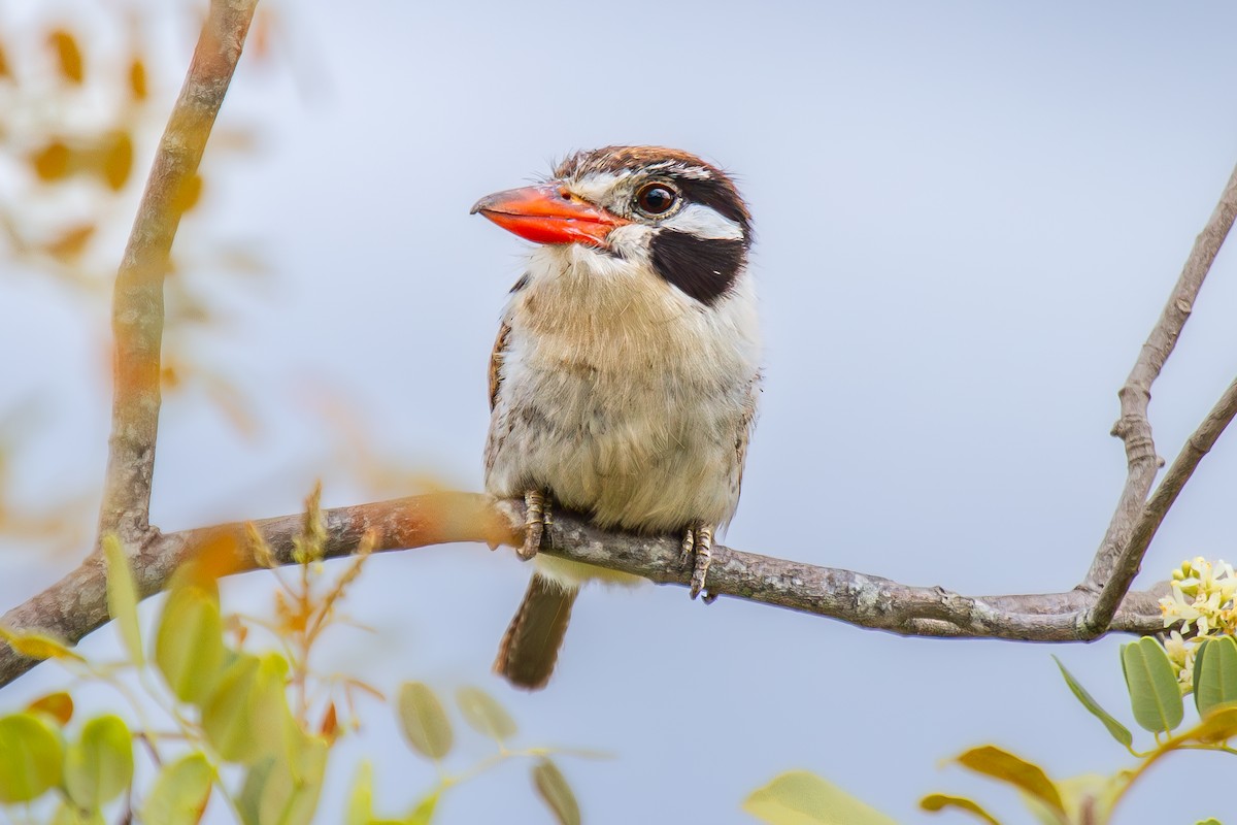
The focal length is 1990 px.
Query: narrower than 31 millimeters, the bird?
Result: no
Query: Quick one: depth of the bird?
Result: 563 millimeters
